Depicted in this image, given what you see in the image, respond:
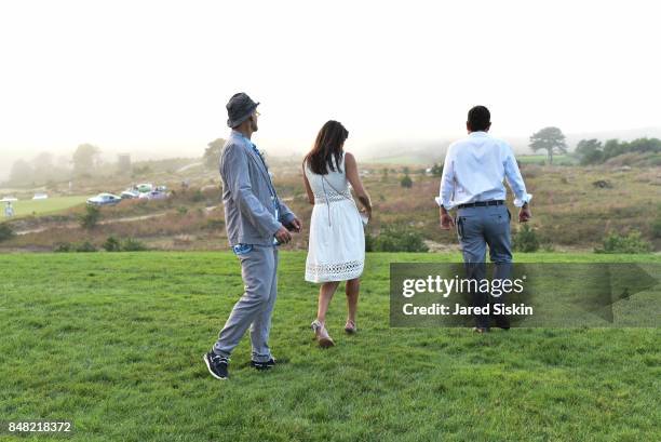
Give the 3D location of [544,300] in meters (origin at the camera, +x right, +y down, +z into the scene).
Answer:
(2.81, 1.05, 7.37)

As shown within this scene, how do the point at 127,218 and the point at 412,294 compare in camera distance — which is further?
the point at 127,218

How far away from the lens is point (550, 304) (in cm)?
716

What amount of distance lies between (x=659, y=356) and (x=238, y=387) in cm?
361

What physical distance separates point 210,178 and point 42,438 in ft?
242

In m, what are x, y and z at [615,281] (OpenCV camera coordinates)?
(4.44, 0.94, 8.77)

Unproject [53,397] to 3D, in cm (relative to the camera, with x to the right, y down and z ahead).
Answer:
(-215, 136, 436)

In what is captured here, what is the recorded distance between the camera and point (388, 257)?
1302cm

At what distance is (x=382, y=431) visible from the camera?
362 centimetres

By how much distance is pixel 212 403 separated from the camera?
13.5ft

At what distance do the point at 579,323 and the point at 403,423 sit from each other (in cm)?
328

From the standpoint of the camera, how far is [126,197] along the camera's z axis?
60.8 meters

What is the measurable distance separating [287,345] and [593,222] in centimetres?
3285

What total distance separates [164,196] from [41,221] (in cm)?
1358

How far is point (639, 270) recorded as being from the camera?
9695 millimetres

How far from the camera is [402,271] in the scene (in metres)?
9.84

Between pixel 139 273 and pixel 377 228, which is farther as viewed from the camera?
pixel 377 228

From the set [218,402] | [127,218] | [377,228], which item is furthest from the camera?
[127,218]

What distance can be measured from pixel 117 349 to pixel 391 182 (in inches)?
2062

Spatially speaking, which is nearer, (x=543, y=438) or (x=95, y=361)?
(x=543, y=438)

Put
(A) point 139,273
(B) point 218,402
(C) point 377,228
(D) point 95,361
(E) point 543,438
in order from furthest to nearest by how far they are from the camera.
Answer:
(C) point 377,228
(A) point 139,273
(D) point 95,361
(B) point 218,402
(E) point 543,438

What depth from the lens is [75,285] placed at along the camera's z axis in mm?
9555

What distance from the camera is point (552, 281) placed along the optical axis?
8.67 meters
